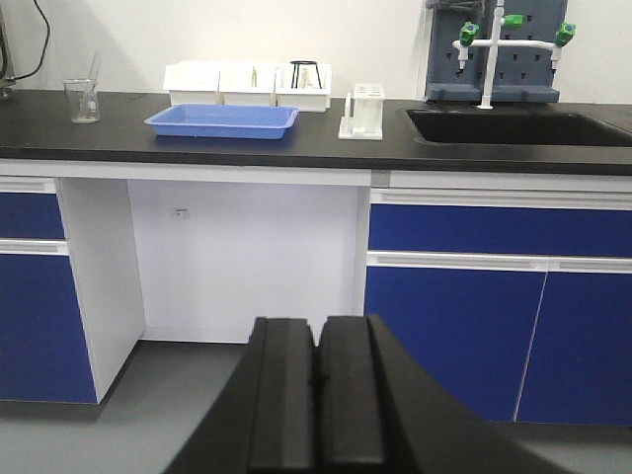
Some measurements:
Prompt: what is distance of the point at (220, 135) to the camera
Response: 1084 millimetres

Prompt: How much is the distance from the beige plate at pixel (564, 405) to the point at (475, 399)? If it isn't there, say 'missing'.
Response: missing

Prompt: Which one is farther, camera-wise: the point at (574, 412) or the point at (345, 20)?
Response: the point at (345, 20)

Prompt: Report the depth value at the rack at pixel (362, 111). If it isn't there, say 'missing'.
Response: 1099 millimetres

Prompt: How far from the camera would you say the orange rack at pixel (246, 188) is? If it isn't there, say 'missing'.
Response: missing

